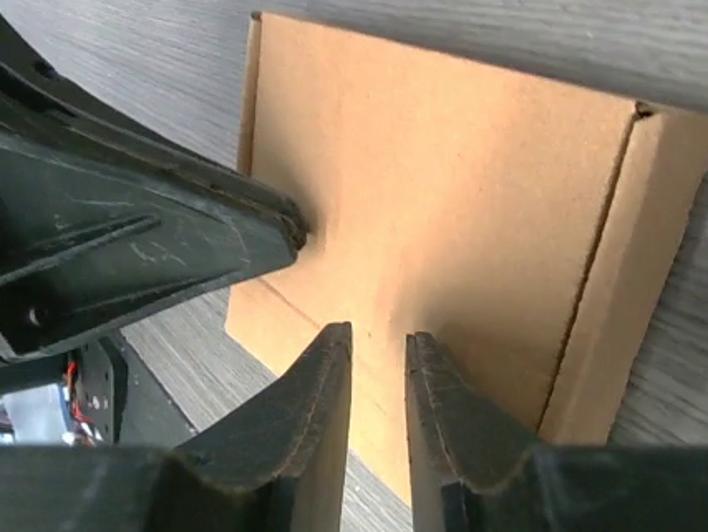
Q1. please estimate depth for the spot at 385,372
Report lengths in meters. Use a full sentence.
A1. The distance between the lens and the spot at 385,372 is 0.162m.

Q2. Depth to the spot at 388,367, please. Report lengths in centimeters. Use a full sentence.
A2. In this image, the depth of the spot at 388,367 is roughly 16.1cm.

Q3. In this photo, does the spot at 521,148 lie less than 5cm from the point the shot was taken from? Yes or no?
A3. No

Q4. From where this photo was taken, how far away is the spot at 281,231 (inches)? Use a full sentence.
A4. The distance between the lens and the spot at 281,231 is 6.7in.

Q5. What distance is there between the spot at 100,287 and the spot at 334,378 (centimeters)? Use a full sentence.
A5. The direct distance between the spot at 100,287 and the spot at 334,378 works out to 9.5cm.

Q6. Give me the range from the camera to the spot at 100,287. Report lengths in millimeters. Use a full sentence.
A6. The spot at 100,287 sits 180mm from the camera.

